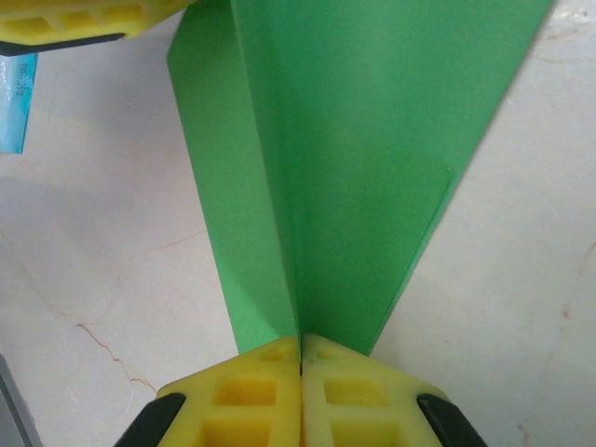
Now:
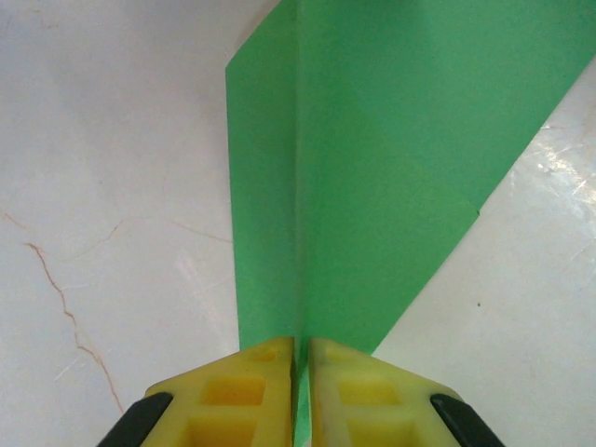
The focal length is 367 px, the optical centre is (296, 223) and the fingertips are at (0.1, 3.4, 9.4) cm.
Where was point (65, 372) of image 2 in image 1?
[131, 404]
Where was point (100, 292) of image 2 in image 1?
[128, 332]
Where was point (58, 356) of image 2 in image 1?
[122, 395]
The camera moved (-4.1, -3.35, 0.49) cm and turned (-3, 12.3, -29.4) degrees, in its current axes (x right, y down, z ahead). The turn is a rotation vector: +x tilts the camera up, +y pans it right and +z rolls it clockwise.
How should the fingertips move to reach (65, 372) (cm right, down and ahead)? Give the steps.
Match in image 1: (131, 404)
Lens distortion: small
Without the rotation = (131, 404) rotated by (3, -12.3, 29.4) degrees = (-45, 269)
Disparity in x = -45 - 65 = -110 px
Pixels from centre = -45 - 296 = -341 px
Depth = (focal length * move right - pixels from centre * move ahead) / disparity = (367 * (-4.1) - (-341) * 0.49) / (-110) = (-1504.7 - (-167.09)) / (-110) = -1337.61 / (-110) = 12.2 cm
Right of the camera = (x - centre x) * depth / focal length = (65 - 296) * 12.2 / 367 = -7.7 cm
Down from the camera = (y - centre y) * depth / focal length = (372 - 223) * 12.2 / 367 = 5.0 cm
From the fingertips = (right, down, depth) - fingertips = (-7.7, 5.0, 12.2) - (0.1, 3.4, 9.4) = (-7.8, 1.6, 2.8) cm
Is that point where the fingertips would close? no
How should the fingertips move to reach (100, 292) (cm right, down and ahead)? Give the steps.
Match in image 1: (128, 332)
Lens distortion: small
Without the rotation = (128, 332) rotated by (3, -12.3, 29.4) degrees = (-8, 196)
Disparity in x = -8 - 100 = -108 px
Pixels from centre = -8 - 296 = -304 px
Depth = (focal length * move right - pixels from centre * move ahead) / disparity = (367 * (-4.1) - (-304) * 0.49) / (-108) = (-1504.7 - (-148.96)) / (-108) = -1355.74 / (-108) = 12.6 cm
Right of the camera = (x - centre x) * depth / focal length = (100 - 296) * 12.6 / 367 = -6.7 cm
Down from the camera = (y - centre y) * depth / focal length = (292 - 223) * 12.6 / 367 = 2.4 cm
From the fingertips = (right, down, depth) - fingertips = (-6.7, 2.4, 12.6) - (0.1, 3.4, 9.4) = (-6.8, -1.0, 3.2) cm
Is that point where the fingertips would close? no
